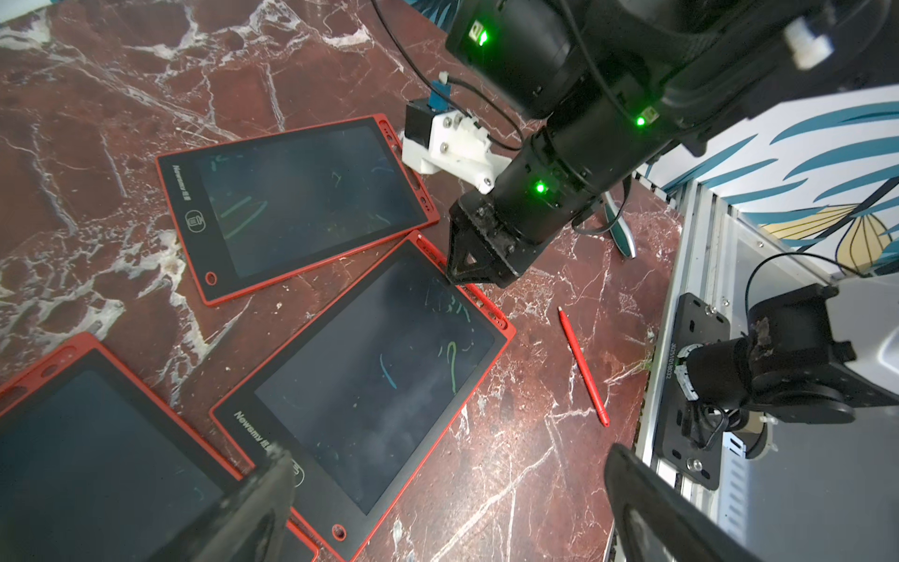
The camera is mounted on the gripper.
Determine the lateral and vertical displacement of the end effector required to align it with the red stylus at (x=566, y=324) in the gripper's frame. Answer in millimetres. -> Move the gripper 128 millimetres right and 107 millimetres down.
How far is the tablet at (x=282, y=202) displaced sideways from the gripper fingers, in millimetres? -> From here, 158 millimetres left.
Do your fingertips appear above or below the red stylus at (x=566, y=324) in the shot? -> The fingertips appear below the red stylus at (x=566, y=324) in the shot.
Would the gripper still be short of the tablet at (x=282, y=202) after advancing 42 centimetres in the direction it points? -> no
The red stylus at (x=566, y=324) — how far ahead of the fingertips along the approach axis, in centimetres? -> I'd say 22.1 centimetres.
